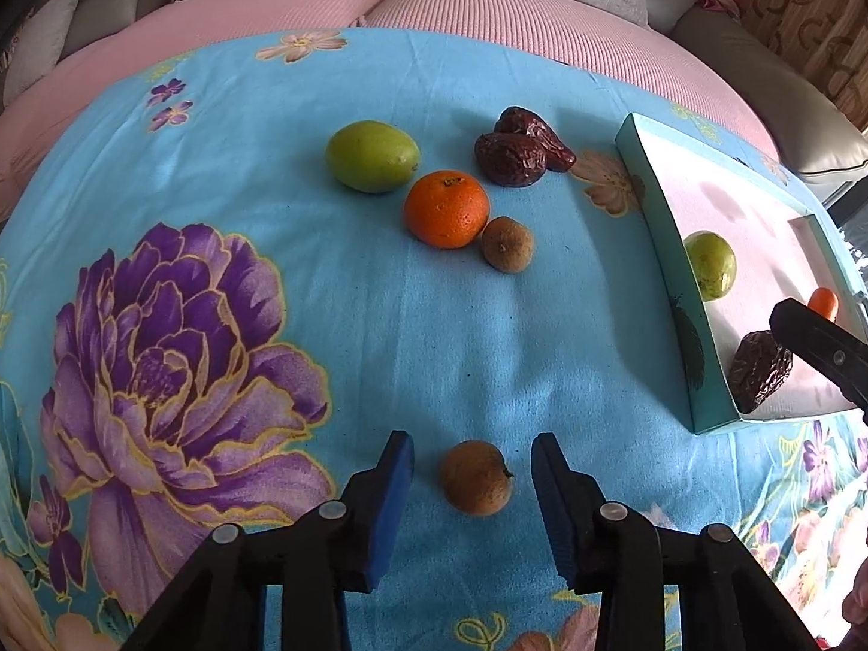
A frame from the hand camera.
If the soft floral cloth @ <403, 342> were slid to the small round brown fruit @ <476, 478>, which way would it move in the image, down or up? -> down
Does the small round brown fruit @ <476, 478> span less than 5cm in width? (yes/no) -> Yes.
